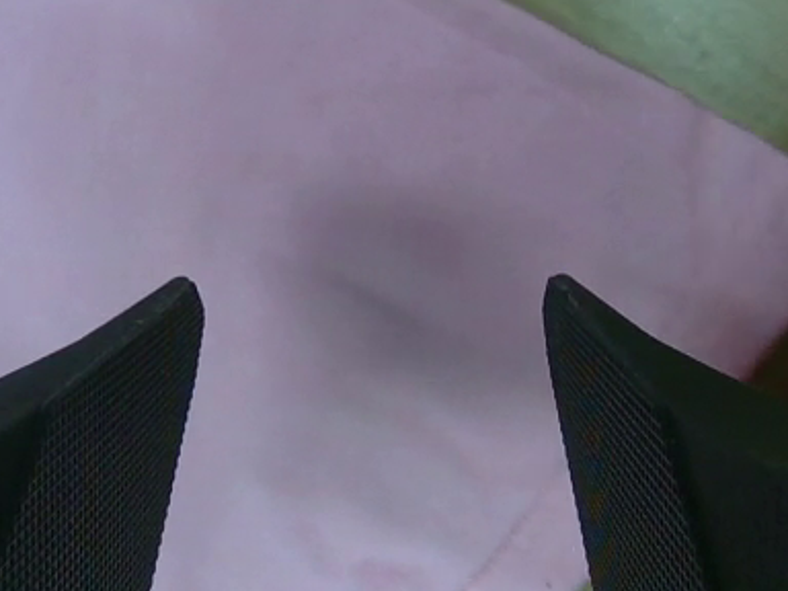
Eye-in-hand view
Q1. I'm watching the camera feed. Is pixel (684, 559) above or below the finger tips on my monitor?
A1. below

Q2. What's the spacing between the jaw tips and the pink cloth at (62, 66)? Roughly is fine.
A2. 82 millimeters

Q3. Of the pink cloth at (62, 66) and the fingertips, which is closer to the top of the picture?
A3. the pink cloth at (62, 66)

